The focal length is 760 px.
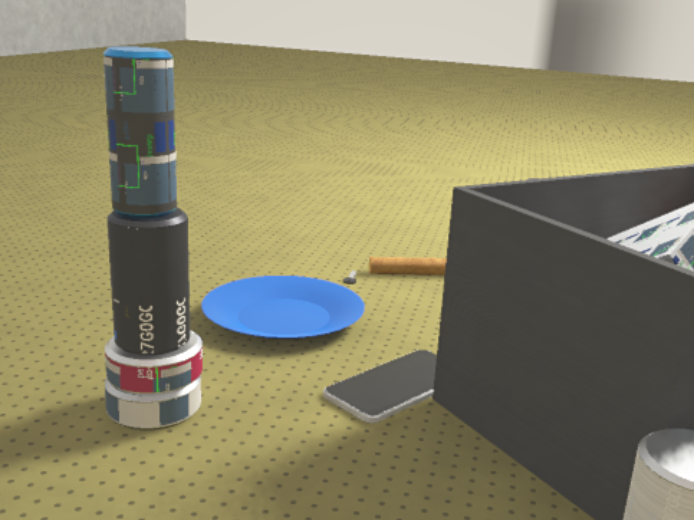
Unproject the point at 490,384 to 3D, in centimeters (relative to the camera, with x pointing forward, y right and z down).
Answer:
(68.4, 13.0, 11.3)

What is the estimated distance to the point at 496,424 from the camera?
0.684 m

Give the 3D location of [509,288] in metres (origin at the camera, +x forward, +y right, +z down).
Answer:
(0.646, 0.139, 0.024)

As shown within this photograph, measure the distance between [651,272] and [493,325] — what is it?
0.180 m

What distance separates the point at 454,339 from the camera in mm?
722

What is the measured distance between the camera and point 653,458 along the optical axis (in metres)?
0.481

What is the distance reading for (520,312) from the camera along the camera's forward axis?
63.8 cm

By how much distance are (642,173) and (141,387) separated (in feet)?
1.834

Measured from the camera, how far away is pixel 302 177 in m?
1.665

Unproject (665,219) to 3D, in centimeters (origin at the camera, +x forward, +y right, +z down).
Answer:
(71.0, 30.3, -3.9)

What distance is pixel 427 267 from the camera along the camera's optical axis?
109.9 centimetres

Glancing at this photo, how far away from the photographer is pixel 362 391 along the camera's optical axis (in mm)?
759

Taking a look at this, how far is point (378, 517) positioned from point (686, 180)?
541mm

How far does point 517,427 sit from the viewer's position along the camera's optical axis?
0.659 m

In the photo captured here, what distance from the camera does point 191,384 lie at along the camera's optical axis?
27.82 inches

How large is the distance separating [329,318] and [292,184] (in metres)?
0.704
